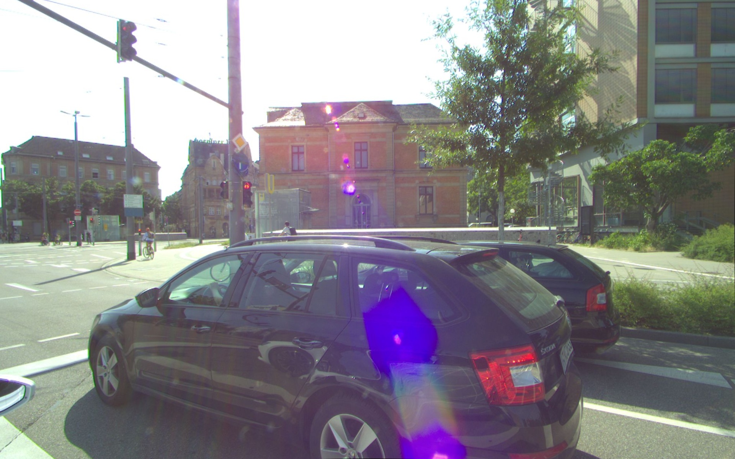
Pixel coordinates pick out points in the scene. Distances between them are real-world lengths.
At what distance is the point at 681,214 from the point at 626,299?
25.1 metres

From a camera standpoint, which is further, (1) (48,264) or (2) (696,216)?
(2) (696,216)

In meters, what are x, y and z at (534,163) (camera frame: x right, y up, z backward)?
(3.16, 1.34, -7.15)

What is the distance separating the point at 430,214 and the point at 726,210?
20586 millimetres

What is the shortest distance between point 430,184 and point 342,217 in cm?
895

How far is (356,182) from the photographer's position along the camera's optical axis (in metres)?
35.3

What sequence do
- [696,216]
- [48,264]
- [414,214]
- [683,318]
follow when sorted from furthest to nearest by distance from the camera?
1. [414,214]
2. [696,216]
3. [48,264]
4. [683,318]

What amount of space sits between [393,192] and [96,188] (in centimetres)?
6433

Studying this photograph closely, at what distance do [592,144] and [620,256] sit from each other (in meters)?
14.7

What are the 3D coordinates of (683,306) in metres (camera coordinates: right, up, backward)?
(4.86, -1.03, -5.78)

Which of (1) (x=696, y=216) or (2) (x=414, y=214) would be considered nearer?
(1) (x=696, y=216)

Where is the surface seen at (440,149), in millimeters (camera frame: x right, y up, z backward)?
(1632, 1883, -8476)

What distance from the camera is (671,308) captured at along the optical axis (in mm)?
5834

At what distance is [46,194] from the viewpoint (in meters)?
63.4

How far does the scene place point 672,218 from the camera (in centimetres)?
2266

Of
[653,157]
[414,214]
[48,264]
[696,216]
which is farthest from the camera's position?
[414,214]

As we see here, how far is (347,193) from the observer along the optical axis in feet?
116

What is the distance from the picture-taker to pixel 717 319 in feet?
17.9

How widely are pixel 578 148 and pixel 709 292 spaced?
9.65 ft

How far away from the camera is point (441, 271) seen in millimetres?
2056

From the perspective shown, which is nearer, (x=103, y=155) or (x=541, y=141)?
(x=541, y=141)

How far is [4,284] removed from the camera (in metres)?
12.0

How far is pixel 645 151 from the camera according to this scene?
22.1 metres
